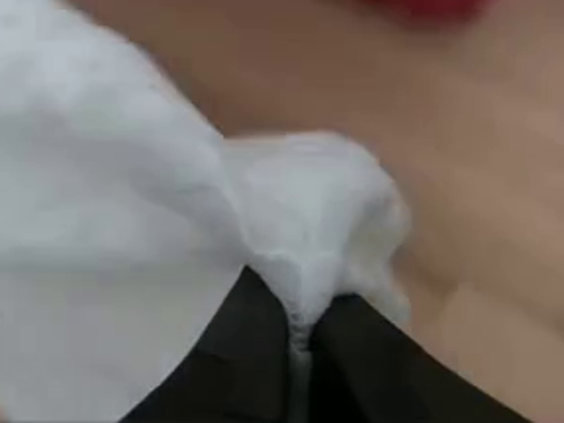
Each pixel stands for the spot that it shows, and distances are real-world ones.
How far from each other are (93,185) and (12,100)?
0.095 ft

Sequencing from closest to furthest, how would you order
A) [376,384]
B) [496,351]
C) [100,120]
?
[376,384] < [100,120] < [496,351]

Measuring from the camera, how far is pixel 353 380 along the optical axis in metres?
0.07

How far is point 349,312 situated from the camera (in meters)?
0.09

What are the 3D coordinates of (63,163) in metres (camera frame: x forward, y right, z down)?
(0.154, -0.054, -0.012)

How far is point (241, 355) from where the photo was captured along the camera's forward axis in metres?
0.07

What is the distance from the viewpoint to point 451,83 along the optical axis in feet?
1.23

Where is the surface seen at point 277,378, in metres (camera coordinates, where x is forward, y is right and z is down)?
(0.069, -0.001, 0.018)

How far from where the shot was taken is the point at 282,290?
0.308 feet

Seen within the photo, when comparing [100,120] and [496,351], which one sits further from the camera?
[496,351]

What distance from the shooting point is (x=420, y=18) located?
0.39 m

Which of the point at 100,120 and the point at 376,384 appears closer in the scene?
the point at 376,384

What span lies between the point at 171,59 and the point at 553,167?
0.24m

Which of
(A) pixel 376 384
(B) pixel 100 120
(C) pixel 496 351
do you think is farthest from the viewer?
(C) pixel 496 351

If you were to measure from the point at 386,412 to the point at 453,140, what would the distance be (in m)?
0.32

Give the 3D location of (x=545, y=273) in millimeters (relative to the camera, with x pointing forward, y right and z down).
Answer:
(347, 137, 32)

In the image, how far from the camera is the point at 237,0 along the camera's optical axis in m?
0.41

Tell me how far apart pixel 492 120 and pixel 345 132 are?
8.2 centimetres

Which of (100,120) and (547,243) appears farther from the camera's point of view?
(547,243)

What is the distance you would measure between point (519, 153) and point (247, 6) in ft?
0.62

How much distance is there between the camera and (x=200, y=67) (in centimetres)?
40.2

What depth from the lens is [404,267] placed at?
1.175 ft

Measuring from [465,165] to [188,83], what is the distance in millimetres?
174
